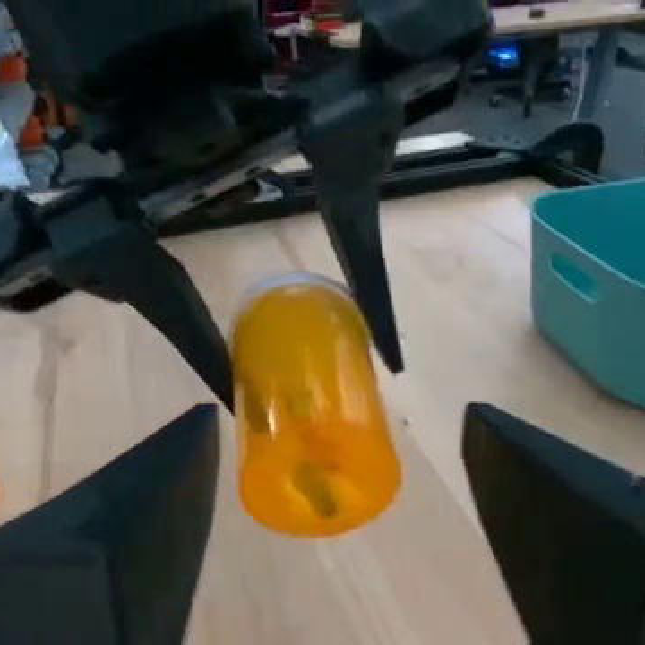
Need the orange medicine bottle at pixel column 319, row 472's length. Tell me briefly.
=> That's around 69 millimetres.
How wide do my fingers need to spread to hold the orange medicine bottle at pixel column 319, row 472? Tell me briefly.
=> Approximately 36 millimetres.
How far back from the lens is the orange medicine bottle at pixel column 319, row 472? Tell me briefly.
=> I'd estimate 133 millimetres.
